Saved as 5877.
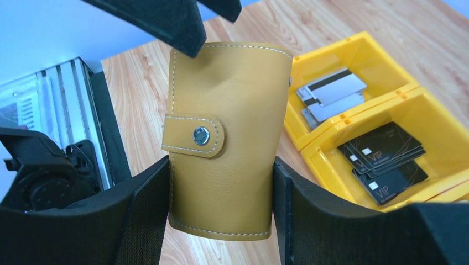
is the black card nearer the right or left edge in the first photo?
right

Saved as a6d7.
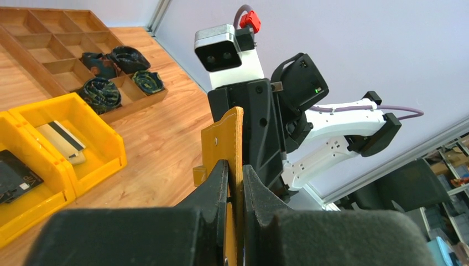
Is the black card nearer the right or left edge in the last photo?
left

